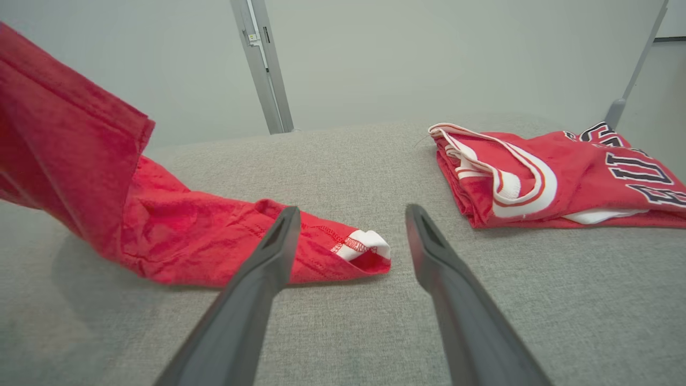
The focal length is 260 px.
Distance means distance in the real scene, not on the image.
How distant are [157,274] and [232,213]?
6.9 cm

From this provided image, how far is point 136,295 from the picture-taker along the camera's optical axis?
201 millimetres

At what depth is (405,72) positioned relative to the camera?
68.6 cm

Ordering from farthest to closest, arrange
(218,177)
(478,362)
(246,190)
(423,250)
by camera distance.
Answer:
(218,177), (246,190), (423,250), (478,362)

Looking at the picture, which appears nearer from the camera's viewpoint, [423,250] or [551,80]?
[423,250]

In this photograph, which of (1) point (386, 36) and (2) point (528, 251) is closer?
(2) point (528, 251)

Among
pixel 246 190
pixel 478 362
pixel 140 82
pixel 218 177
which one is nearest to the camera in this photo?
pixel 478 362

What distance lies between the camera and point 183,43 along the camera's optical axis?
634 millimetres

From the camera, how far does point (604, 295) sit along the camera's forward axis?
167 mm

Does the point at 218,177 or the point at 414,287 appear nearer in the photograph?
the point at 414,287

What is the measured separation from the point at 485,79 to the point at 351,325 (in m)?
0.751

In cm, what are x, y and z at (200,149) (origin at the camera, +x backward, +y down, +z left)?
(-42.3, -7.1, 22.8)

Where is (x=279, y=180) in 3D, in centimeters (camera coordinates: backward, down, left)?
(-30.2, -1.4, 7.1)

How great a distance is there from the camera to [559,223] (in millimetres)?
210

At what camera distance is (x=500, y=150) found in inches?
10.29

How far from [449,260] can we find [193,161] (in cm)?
39.1

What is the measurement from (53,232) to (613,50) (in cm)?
116.1

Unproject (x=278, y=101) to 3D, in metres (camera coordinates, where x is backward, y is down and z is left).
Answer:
(-0.732, -0.257, 0.175)

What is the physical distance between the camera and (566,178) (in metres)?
0.210

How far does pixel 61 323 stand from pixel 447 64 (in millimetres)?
810

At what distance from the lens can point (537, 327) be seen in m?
0.158

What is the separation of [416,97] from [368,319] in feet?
2.232

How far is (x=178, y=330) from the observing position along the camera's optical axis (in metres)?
0.178
